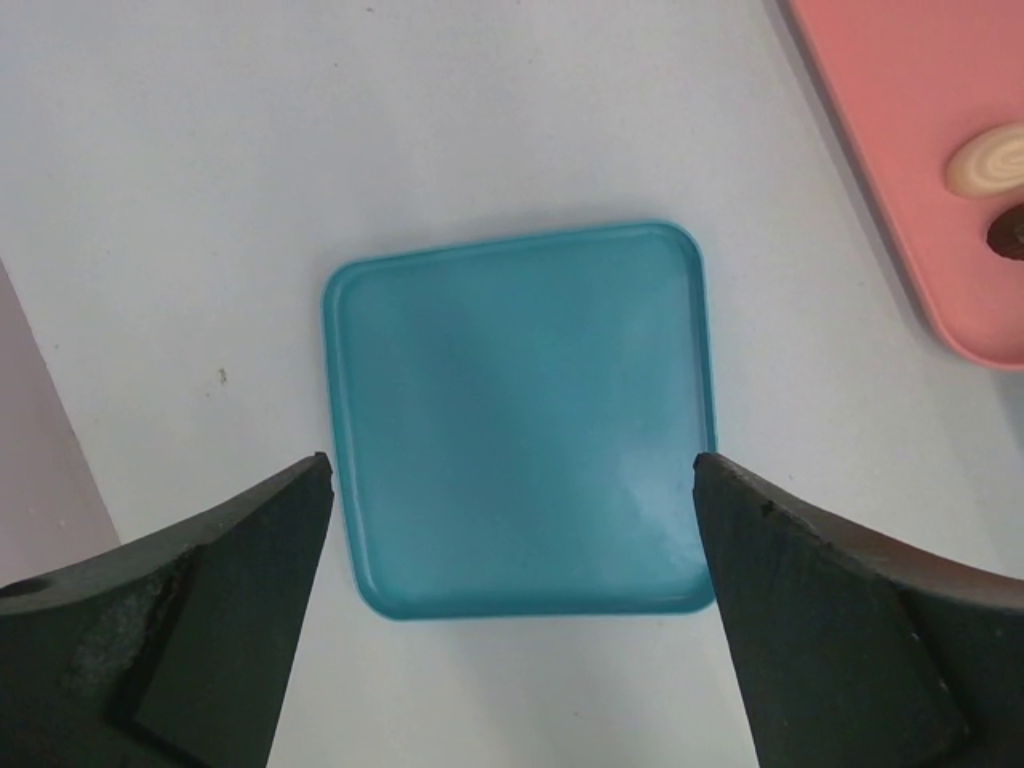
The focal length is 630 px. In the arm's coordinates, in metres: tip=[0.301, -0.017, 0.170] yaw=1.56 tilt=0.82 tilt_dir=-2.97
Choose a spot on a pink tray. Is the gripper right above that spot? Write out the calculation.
Pink tray: pixel (922, 76)
Spot straight below the gripper: (577, 400)
Error right in the picture ≈ 0.147 m
Error up in the picture ≈ 0.140 m
Picture right, in the arm's axes = (cos(yaw), sin(yaw)) = (cos(1.56), sin(1.56)) = (0.011, 1.000)
Picture up, in the arm's axes = (-sin(yaw), cos(yaw)) = (-1.000, 0.011)
Move = error right · picture right + error up · picture up = 0.147 · (0.011, 1.000) + 0.140 · (-1.000, 0.011) = (-0.138, 0.149) m
Goal = tip + move = (0.301, -0.017) + (-0.138, 0.149) = (0.163, 0.132) m
Length of the move = √((-0.138)² + 0.149²) = 0.203 m
Lined up (within 0.02 m)? 0.203 ≥ 0.02, so no
